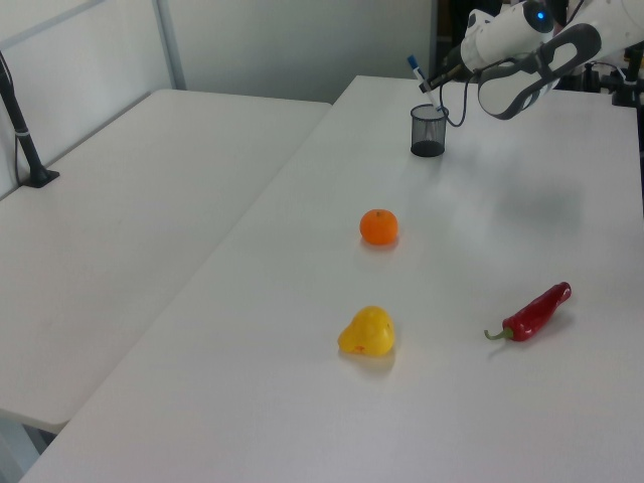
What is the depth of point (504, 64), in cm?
115.3
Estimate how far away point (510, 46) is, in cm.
116.2
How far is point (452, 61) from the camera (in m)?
1.297
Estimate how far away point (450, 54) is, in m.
1.306
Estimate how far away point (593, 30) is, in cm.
98.4
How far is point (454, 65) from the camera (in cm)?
129.6
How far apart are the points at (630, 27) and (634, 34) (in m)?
0.016
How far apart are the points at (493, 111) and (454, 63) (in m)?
0.193
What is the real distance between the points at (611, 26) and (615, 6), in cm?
3.0
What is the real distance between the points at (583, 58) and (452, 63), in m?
0.337
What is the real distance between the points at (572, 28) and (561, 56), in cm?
4.6
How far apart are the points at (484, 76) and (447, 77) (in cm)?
18.3
